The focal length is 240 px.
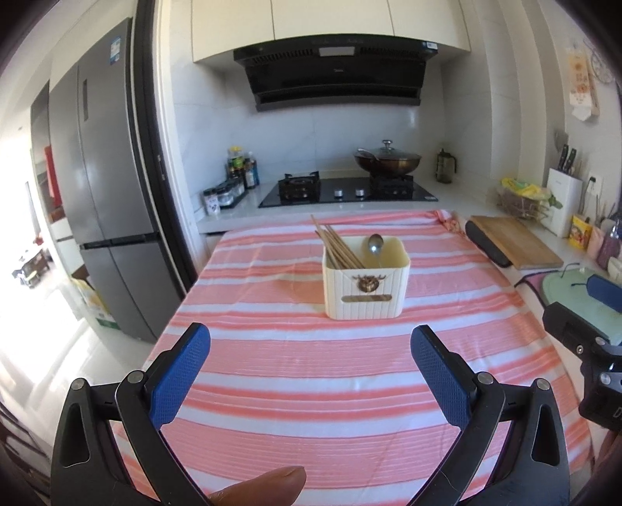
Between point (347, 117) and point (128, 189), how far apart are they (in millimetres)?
1137

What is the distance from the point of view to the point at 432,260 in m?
0.604

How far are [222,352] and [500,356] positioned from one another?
529 mm

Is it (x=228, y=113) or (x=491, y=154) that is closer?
(x=491, y=154)

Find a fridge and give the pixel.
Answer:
(105, 195)

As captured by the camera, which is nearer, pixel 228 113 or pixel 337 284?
pixel 337 284

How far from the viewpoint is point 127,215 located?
2.721 ft

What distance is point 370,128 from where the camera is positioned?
1.159 m

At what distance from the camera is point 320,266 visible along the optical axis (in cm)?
63.4

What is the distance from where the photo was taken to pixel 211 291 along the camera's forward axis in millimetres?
580

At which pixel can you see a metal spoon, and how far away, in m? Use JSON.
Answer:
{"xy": [375, 245], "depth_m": 0.494}

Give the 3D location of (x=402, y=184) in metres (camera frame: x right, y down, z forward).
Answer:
(0.416, -0.323, 0.973)

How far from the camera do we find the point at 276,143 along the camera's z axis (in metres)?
1.238

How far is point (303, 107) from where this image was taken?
1.128 metres

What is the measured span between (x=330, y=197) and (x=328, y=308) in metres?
0.612

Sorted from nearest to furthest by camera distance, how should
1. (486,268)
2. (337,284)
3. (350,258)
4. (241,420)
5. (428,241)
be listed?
(241,420)
(337,284)
(350,258)
(486,268)
(428,241)

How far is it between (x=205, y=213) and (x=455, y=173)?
4.181 ft

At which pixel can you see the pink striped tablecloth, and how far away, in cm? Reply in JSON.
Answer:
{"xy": [311, 374], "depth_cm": 36.4}

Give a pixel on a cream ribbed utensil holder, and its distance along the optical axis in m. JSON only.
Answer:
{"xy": [366, 286], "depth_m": 0.410}

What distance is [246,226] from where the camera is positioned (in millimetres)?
874

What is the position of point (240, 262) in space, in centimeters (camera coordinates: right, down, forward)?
(-20.3, 1.3, 69.4)
